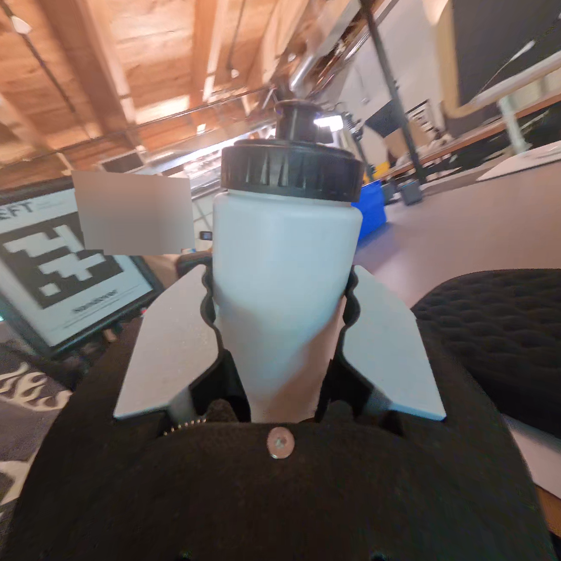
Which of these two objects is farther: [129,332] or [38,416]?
[38,416]

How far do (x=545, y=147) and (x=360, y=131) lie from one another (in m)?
0.590

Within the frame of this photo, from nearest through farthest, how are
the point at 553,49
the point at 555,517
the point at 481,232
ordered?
1. the point at 555,517
2. the point at 481,232
3. the point at 553,49

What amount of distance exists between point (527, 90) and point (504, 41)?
264.3cm

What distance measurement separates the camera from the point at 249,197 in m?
0.093

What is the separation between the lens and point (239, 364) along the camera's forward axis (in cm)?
11.9

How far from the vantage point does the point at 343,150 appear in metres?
0.090

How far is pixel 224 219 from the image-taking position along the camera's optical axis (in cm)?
9.8

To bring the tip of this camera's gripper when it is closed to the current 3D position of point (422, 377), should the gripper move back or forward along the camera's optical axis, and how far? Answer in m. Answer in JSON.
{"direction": "back", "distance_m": 0.077}

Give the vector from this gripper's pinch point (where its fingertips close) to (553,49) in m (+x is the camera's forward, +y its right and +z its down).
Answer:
(0.250, 0.459, -0.379)

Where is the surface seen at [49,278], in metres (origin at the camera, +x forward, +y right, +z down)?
(0.452, -0.443, -0.004)

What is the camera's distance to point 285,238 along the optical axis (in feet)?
0.299

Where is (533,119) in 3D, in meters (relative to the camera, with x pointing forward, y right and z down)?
(1.380, 1.481, -0.945)

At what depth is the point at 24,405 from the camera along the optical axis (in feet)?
0.702

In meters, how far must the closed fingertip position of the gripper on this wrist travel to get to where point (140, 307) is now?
0.514

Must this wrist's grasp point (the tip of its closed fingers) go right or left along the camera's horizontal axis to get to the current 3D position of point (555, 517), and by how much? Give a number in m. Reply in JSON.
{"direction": "right", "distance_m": 0.108}

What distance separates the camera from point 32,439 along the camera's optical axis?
186mm

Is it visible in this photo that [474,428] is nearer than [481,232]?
Yes

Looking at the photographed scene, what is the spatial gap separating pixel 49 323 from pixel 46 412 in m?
0.311

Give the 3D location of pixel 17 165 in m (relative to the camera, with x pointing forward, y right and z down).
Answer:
(3.378, -3.771, -1.646)

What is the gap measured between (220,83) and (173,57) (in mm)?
1155

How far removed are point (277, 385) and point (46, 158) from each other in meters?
5.445

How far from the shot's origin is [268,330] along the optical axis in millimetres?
108

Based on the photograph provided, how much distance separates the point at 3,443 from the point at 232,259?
0.762ft

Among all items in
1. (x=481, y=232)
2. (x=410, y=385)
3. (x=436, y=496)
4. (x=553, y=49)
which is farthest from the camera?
(x=553, y=49)

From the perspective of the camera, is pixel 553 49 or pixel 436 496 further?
pixel 553 49

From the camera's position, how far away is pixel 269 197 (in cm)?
9.1
